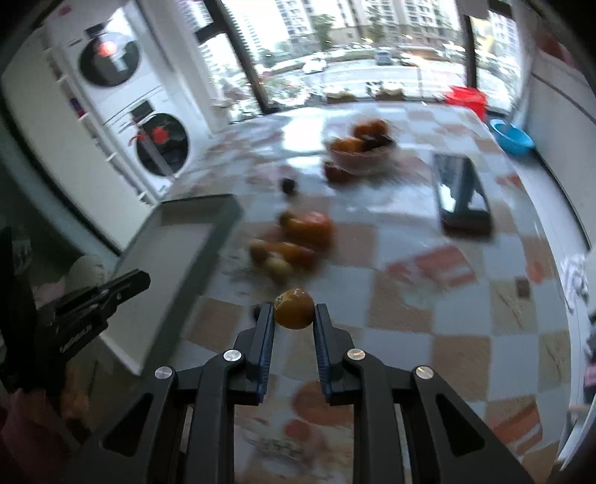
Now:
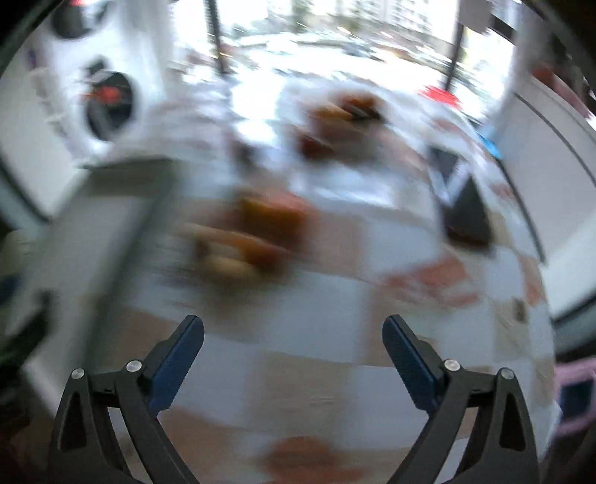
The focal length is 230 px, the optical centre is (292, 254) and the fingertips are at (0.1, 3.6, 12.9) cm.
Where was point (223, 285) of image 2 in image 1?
[278, 279]
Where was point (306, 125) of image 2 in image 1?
[330, 156]
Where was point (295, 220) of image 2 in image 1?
[323, 231]
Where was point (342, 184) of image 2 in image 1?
[359, 200]
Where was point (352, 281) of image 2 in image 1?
[365, 270]
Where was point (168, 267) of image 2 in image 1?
[233, 270]
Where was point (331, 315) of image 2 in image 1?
[349, 295]
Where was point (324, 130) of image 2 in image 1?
[342, 160]
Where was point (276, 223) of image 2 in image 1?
[309, 234]
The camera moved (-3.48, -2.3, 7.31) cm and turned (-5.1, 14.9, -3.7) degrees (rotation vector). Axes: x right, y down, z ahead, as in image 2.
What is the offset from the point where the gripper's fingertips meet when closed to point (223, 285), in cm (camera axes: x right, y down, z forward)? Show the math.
In image 1: (278, 279)
Lens distortion: small
Without the rotation = (278, 279) rotated by (5.1, -14.9, 3.7) degrees = (215, 256)
Shift in y = 256 - 285 = -29 px
Pixels from centre = 256 - 254 = 2 px
Depth = (focal length × move down - pixels from centre × move ahead) / shift = (230 × (-2.3) - 2 × 7.31) / (-29) = (-529 - 14.62) / (-29) = -543.62 / (-29) = 18.7 cm
Right of the camera ≈ -5.8 cm
Down from the camera ≈ 2.6 cm
From the fingertips = (right, down, depth) - fingertips = (-5.8, 2.6, 18.7) - (0.1, 3.6, 12.9) = (-5.9, -1.0, 5.8) cm
If I closed now, would that point be between the fingertips? no
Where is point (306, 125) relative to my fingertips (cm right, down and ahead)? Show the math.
In image 1: (330, 156)
Lens distortion: too large to triangulate
Estimated depth ≈ 24.3 cm
Right of the camera ≈ 1.7 cm
Down from the camera ≈ -15.4 cm
From the fingertips = (right, down, depth) - fingertips = (1.7, -15.4, 24.3) - (0.1, 3.6, 12.9) = (1.6, -19.0, 11.4) cm
If I closed now, would that point be between the fingertips? no
